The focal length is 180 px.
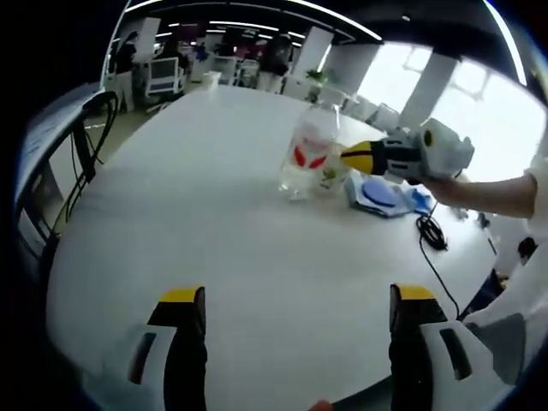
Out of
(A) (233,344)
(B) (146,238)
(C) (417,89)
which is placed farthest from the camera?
(C) (417,89)

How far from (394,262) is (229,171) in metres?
0.32

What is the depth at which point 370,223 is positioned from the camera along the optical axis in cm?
31.5

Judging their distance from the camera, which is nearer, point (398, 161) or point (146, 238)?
point (146, 238)

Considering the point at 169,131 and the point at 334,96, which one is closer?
the point at 334,96

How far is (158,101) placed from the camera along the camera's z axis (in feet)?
5.52

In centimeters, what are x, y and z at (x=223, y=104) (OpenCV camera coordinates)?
(-24.5, -38.2, 53.3)

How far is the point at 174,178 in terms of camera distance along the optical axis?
0.781ft

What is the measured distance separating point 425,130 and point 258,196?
0.881 ft

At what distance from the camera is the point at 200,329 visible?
0.07 meters

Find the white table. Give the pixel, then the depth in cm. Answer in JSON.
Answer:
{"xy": [214, 249], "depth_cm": 18.9}

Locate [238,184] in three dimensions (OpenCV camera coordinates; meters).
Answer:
(-0.083, -0.042, 0.274)

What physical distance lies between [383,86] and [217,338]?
4.47 m

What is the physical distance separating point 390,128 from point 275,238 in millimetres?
2569

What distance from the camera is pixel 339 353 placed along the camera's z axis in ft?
0.48

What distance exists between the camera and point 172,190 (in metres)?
0.22

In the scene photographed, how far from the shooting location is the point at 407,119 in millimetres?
2362

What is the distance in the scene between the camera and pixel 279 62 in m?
1.89

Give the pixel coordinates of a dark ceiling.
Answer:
(257, 10)
